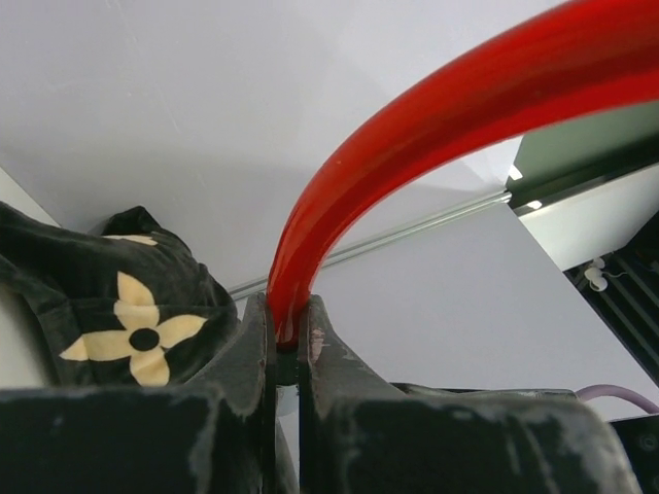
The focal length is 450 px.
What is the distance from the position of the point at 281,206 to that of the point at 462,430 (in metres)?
0.894

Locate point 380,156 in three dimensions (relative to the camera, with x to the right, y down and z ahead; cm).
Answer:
(0.8, -1.5, 7.6)

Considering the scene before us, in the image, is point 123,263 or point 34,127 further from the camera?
point 34,127

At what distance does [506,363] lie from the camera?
3.156 ft

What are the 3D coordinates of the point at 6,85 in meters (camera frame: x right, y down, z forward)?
(-0.404, -0.202, 0.523)

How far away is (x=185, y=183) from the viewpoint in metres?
0.767

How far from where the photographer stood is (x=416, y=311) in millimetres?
1041

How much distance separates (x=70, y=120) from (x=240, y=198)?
0.330m

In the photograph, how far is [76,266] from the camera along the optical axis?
503 millimetres

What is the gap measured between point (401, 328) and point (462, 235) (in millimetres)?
300

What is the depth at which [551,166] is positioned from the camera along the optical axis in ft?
5.150

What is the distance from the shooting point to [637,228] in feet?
7.367

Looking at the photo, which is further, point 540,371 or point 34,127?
point 540,371

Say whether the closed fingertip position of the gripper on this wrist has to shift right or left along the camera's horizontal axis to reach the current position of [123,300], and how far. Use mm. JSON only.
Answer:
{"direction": "left", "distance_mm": 235}

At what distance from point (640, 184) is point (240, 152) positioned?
1687mm

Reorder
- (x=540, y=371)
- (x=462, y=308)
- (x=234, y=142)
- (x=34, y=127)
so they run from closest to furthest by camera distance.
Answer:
(x=34, y=127) → (x=234, y=142) → (x=540, y=371) → (x=462, y=308)

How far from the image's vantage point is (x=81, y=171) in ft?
2.174

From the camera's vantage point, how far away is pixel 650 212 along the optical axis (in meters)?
2.114

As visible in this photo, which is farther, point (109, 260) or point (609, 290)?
point (609, 290)

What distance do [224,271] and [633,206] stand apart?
180.4cm

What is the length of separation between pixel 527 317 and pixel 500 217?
27.4cm

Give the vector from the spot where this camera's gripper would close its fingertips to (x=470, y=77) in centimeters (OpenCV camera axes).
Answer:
(3.3, -4.3, -8.4)

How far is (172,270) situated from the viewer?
612 mm

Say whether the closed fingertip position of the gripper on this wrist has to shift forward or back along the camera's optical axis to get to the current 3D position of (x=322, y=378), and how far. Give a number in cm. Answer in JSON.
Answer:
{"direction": "back", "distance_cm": 6.7}

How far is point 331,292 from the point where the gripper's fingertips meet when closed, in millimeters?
940

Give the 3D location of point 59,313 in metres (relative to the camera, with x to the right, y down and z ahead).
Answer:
(-0.303, 0.075, 0.474)

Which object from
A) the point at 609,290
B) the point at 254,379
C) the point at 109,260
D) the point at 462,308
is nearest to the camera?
the point at 254,379
